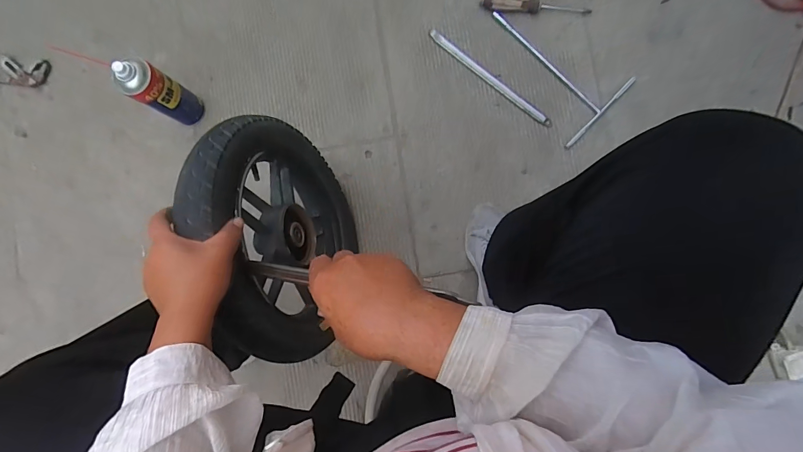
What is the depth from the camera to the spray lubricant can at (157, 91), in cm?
68.6
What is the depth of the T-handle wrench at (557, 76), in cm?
73.8
